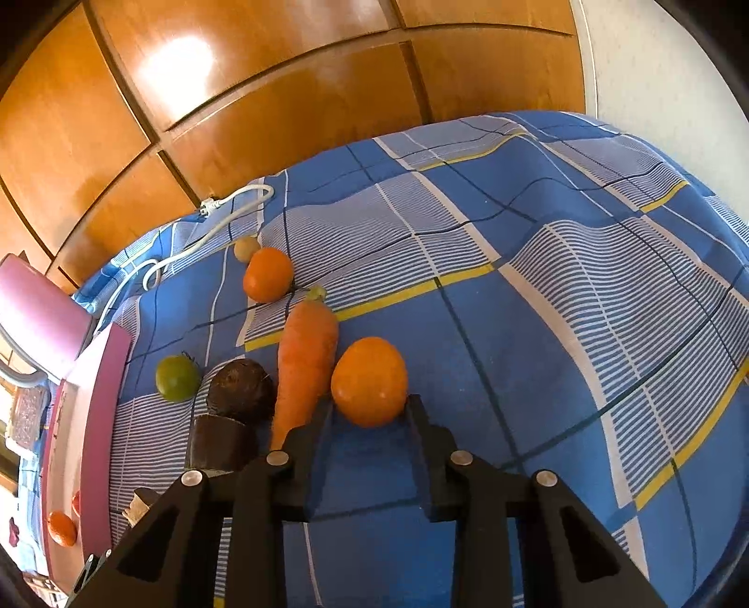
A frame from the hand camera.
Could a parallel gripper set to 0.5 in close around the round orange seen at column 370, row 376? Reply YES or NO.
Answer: NO
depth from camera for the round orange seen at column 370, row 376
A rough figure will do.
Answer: Approximately 4 in
